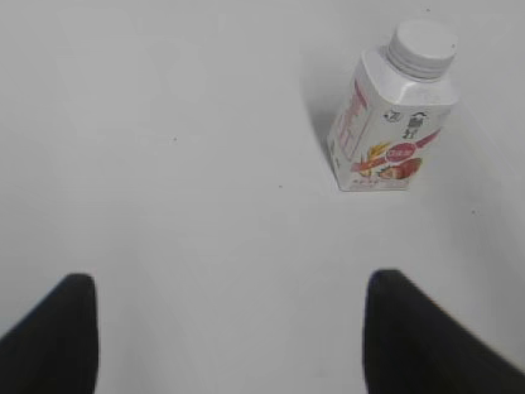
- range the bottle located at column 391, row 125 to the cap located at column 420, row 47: 54mm
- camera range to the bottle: 412mm
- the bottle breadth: 66mm
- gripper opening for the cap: 41mm
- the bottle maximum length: 131mm
